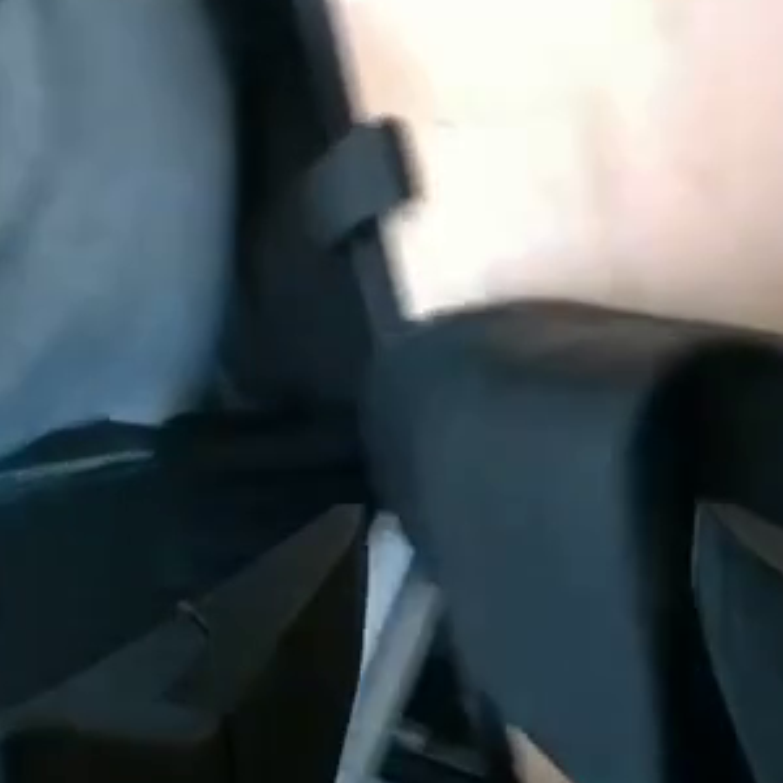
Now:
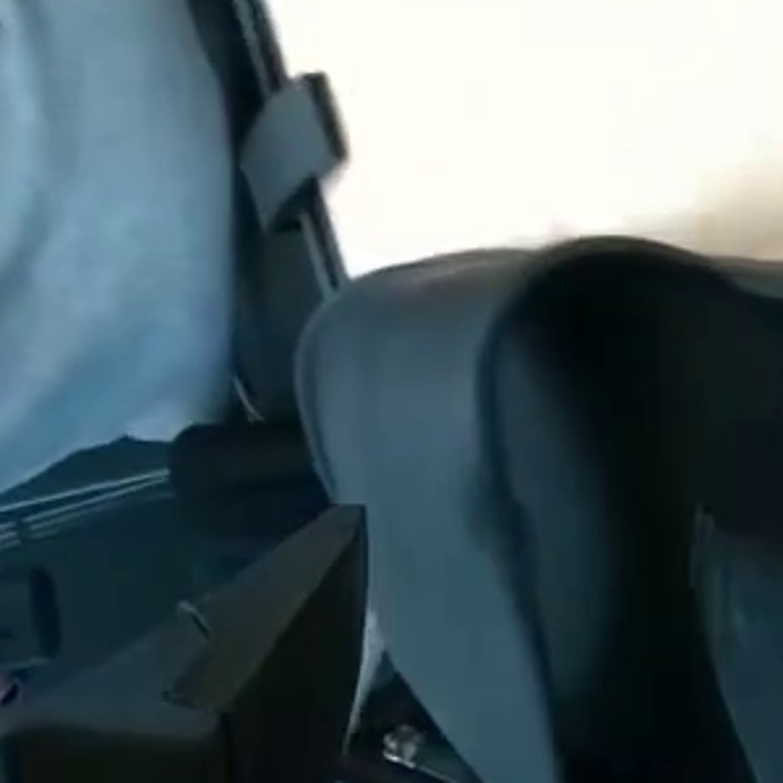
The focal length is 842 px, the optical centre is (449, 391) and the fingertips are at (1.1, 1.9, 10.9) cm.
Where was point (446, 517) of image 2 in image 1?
[573, 554]
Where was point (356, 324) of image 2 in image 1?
[478, 376]
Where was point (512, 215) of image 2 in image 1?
[570, 252]
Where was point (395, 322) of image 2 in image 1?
[527, 380]
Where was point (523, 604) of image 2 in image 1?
[653, 632]
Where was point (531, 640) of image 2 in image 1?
[656, 660]
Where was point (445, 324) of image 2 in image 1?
[582, 388]
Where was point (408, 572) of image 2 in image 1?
[509, 593]
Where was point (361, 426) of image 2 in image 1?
[471, 457]
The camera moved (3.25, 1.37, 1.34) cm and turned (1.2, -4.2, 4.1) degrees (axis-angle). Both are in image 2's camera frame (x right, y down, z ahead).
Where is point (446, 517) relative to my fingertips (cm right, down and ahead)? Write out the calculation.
Match in image 1: (573, 554)
Lens distortion: small
Without the rotation = (573, 554) rotated by (-1.2, 4.2, -4.1) degrees = (650, 563)
Disparity in x = 650 - 446 = 204 px
Pixels from centre = 650 - 449 = 201 px
Depth = (focal length × move right - pixels from centre × move ahead) / disparity = (842 × 3.25 - 201 × 1.34) / 204 = (2736.5 - 269.34) / 204 = 2467.16 / 204 = 12.1 cm
Right of the camera = (x - centre x) × depth / focal length = (446 - 449) × 12.1 / 842 = 0.0 cm
Down from the camera = (y - centre y) × depth / focal length = (517 - 391) × 12.1 / 842 = 1.8 cm
From the fingertips = (right, down, depth) - fingertips = (0.0, 1.8, 12.1) - (1.1, 1.9, 10.9) = (-1.1, -0.1, 1.2) cm
Between the fingers? maybe
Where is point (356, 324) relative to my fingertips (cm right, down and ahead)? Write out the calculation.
Match in image 1: (478, 376)
Lens distortion: small
Without the rotation = (478, 376) rotated by (-1.2, 4.2, -4.1) degrees = (539, 389)
Disparity in x = 539 - 356 = 183 px
Pixels from centre = 539 - 449 = 90 px
Depth = (focal length × move right - pixels from centre × move ahead) / disparity = (842 × 3.25 - 90 × 1.34) / 183 = (2736.5 - 120.6) / 183 = 2615.9 / 183 = 14.3 cm
Right of the camera = (x - centre x) × depth / focal length = (356 - 449) × 14.3 / 842 = -1.6 cm
Down from the camera = (y - centre y) × depth / focal length = (324 - 391) × 14.3 / 842 = -1.1 cm
From the fingertips = (right, down, depth) - fingertips = (-1.6, -1.1, 14.3) - (1.1, 1.9, 10.9) = (-2.7, -3.0, 3.4) cm
Between the fingers? no
